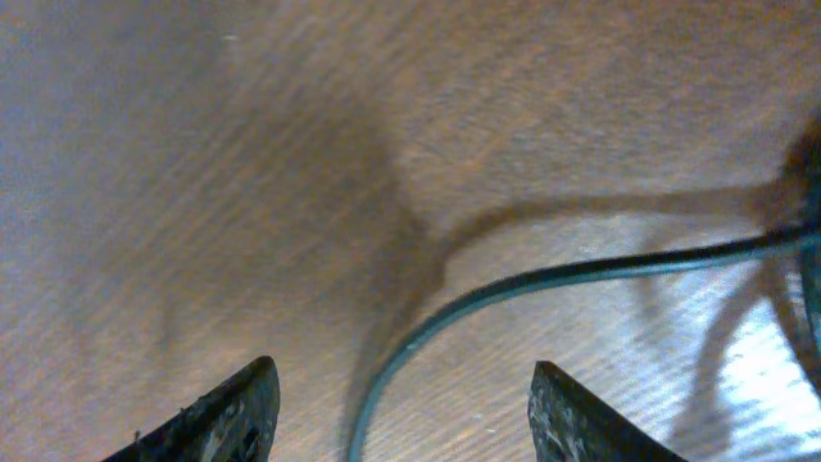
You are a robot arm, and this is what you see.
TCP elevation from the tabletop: 4.8 cm.
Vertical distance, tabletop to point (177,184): 0.0 cm.
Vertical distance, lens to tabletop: 13.5 cm.
